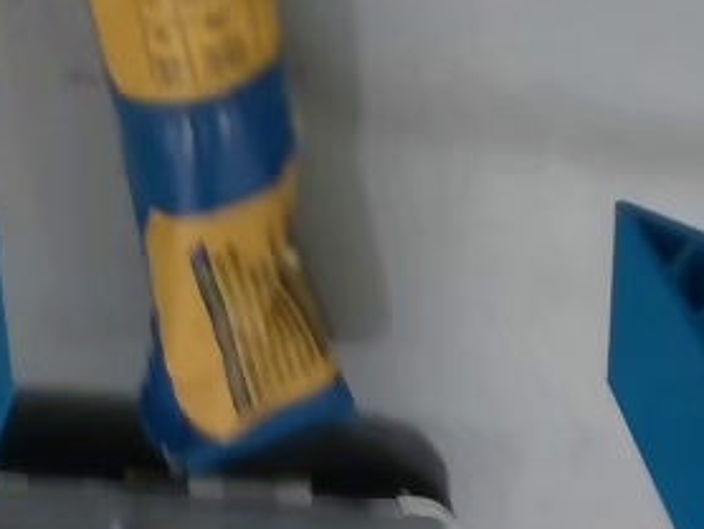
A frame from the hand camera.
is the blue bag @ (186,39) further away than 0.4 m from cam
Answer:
nope
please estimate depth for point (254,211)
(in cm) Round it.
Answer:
27 cm
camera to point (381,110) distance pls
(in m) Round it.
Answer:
0.30 m
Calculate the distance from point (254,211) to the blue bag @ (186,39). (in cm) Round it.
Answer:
4 cm
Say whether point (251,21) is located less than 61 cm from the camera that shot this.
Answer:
yep
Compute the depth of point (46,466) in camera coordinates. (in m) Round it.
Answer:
0.33 m
